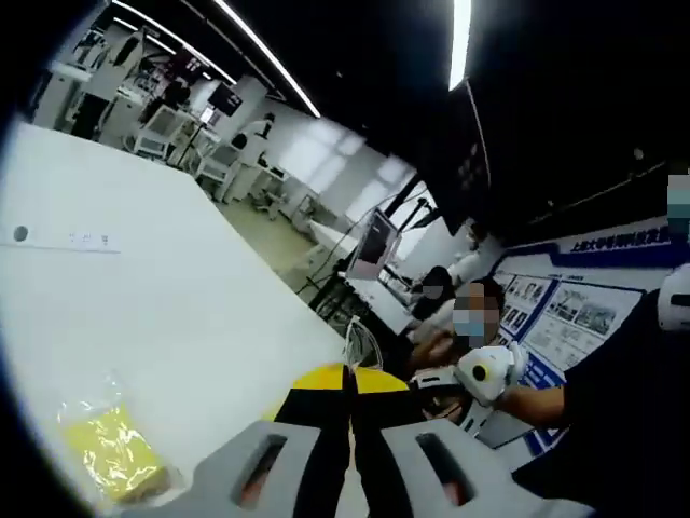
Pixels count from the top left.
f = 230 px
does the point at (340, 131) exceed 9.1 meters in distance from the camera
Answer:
no
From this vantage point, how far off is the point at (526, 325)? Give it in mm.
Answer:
It's about 1708 millimeters away.
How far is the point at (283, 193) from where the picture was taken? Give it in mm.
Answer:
Maybe 4401 millimeters.
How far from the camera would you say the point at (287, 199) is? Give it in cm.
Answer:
Depth: 458 centimeters.
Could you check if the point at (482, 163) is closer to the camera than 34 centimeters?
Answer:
no
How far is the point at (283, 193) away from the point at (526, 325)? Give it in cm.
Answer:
They're about 459 centimeters apart.
